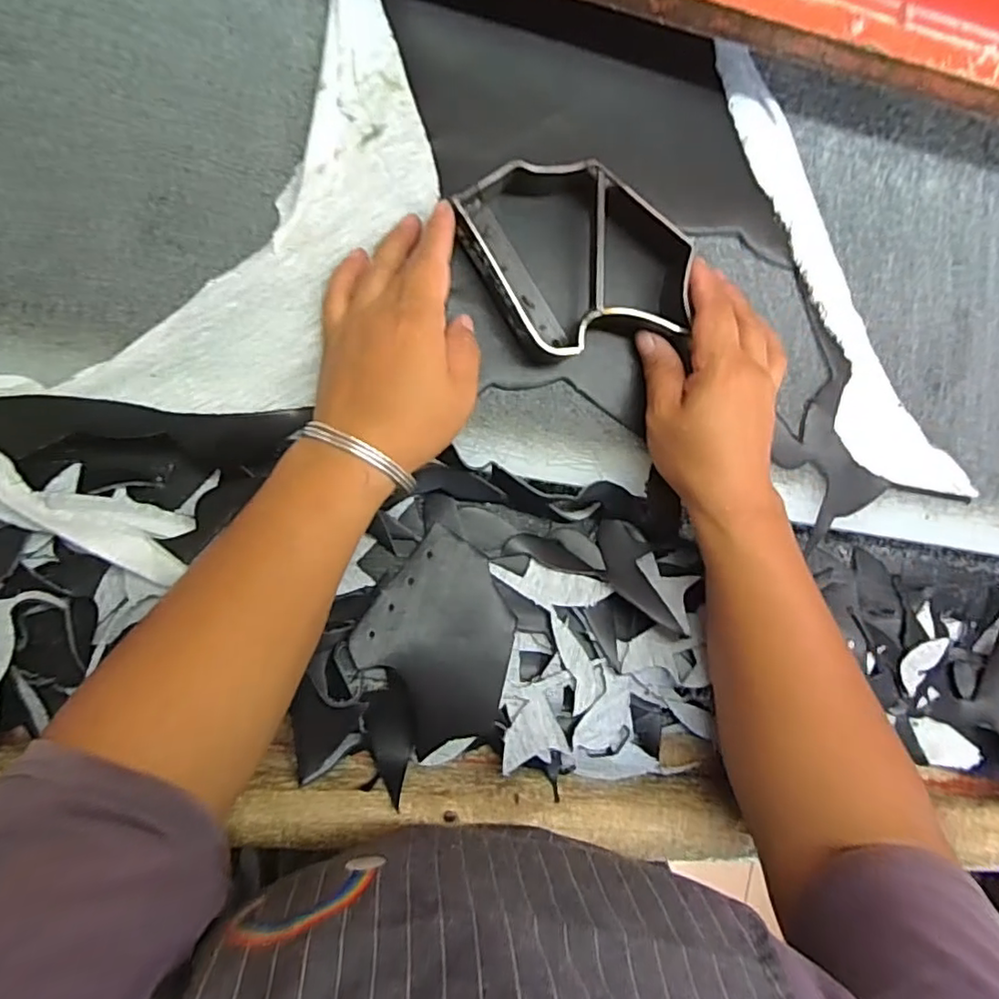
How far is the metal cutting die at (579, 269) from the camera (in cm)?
36.9
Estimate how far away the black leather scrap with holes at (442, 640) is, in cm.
39.1
